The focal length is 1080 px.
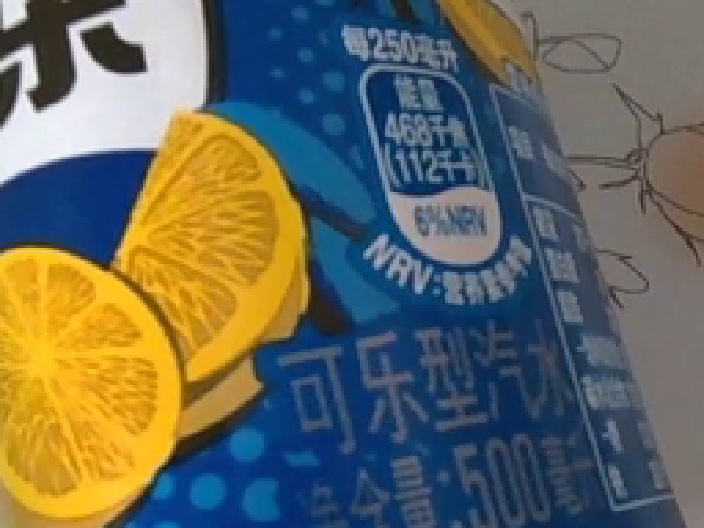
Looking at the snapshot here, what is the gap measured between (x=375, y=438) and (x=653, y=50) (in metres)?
0.091

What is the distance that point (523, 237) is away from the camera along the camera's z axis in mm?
77

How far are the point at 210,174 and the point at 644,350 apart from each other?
0.248ft

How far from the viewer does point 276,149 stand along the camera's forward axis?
0.071 m

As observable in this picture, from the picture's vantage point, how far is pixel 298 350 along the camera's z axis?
0.221ft

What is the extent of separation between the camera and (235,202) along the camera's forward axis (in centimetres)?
7.0

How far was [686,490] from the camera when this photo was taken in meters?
0.123

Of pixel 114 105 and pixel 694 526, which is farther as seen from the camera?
pixel 694 526

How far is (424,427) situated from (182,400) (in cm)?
1.5

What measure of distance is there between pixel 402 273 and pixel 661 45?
0.084 metres

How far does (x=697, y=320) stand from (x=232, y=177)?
77 millimetres

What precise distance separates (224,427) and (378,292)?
0.013 meters

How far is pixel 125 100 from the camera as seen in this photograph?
73 mm

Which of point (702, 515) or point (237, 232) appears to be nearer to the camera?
point (237, 232)

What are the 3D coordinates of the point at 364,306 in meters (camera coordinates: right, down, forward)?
(0.001, 0.003, 0.069)

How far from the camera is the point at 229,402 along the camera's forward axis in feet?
0.218

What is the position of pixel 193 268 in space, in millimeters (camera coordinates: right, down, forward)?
(-10, 0, 69)

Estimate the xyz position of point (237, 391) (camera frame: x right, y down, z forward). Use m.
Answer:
(-0.007, 0.008, 0.067)

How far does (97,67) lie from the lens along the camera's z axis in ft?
0.242

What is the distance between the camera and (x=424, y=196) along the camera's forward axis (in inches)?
2.89
